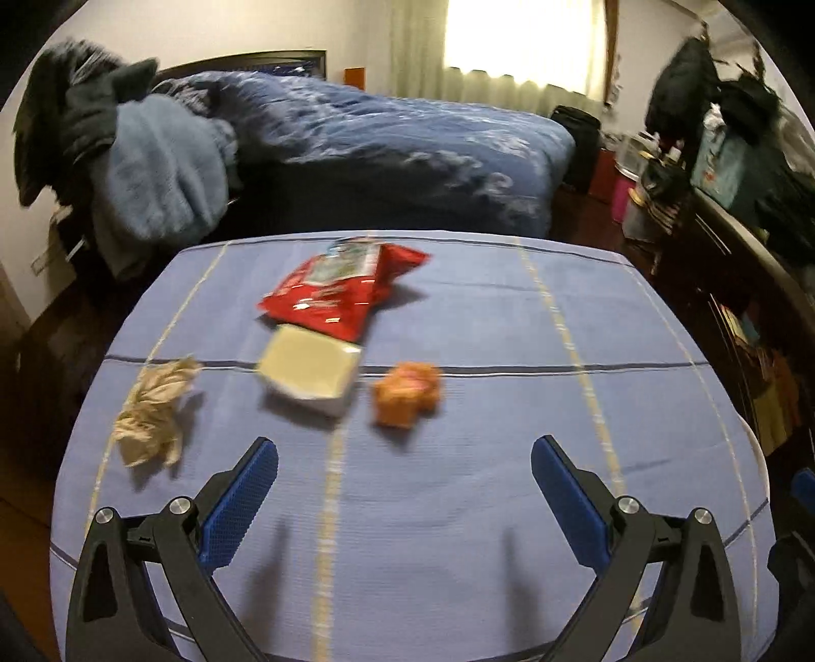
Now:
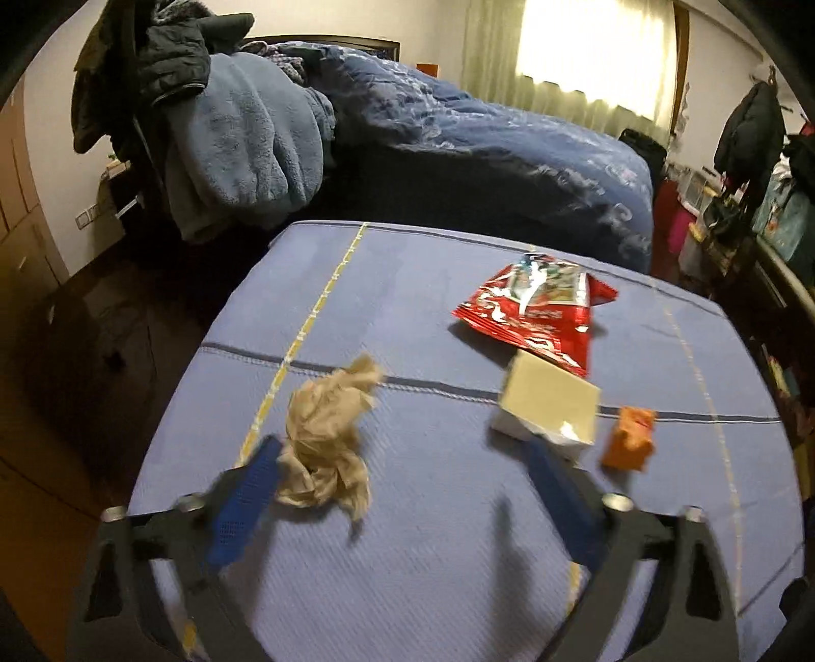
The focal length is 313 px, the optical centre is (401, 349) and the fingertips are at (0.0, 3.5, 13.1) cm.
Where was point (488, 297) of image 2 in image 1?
[291, 285]
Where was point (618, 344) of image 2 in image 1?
[442, 306]
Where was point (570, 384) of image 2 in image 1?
[325, 348]
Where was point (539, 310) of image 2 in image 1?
[331, 288]
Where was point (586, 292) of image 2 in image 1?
[374, 263]
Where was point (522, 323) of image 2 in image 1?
[315, 302]
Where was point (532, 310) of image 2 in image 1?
[325, 289]
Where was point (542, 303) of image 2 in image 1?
[334, 281]
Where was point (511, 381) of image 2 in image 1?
[270, 351]
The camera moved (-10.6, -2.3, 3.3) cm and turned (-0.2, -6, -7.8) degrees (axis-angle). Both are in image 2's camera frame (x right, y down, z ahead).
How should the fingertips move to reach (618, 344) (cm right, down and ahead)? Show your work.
Match in image 1: (442, 306)
Lens distortion: too large to triangulate
Depth: about 19.4 cm
Right of the camera: about 16.3 cm
Down from the camera: about -0.4 cm
Offset = (right, down, depth) - fingertips = (16.3, -0.4, 19.4) - (0.0, 3.5, 13.1) = (16.3, -3.9, 6.3) cm
Between the fingers? no
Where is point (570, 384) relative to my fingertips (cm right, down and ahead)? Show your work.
Match in image 1: (325, 348)
Lens distortion: too large to triangulate
Depth: about 13.9 cm
Right of the camera: about 8.4 cm
Down from the camera: about 1.7 cm
Offset = (right, down, depth) - fingertips = (8.4, 1.7, 13.9) - (0.0, 3.5, 13.1) = (8.4, -1.8, 0.8) cm
Between the fingers? no
